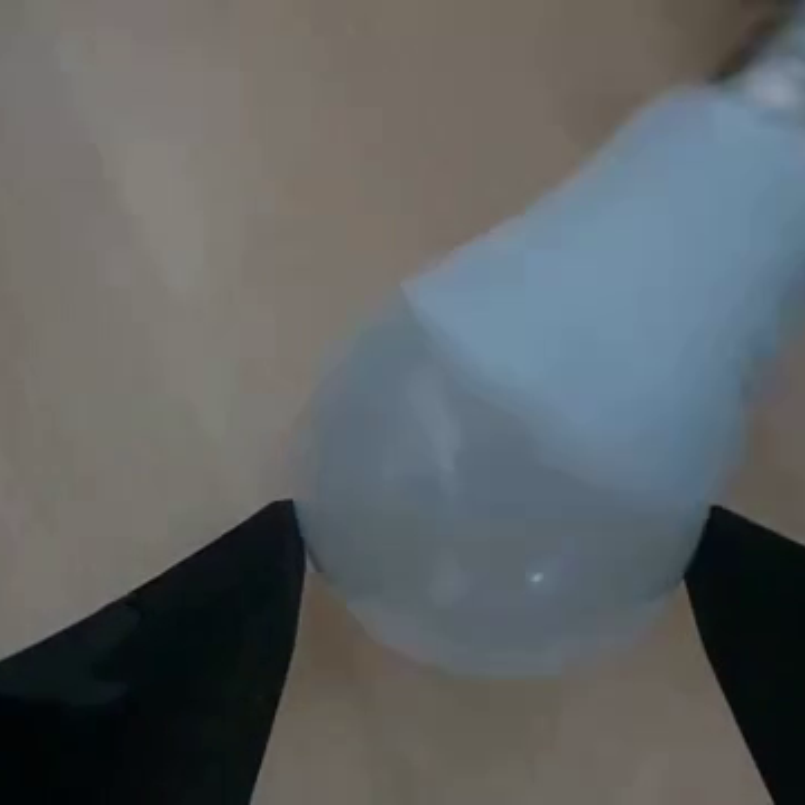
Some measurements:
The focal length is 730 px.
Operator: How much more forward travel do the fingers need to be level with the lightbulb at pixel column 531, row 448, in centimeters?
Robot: 1.5 centimeters
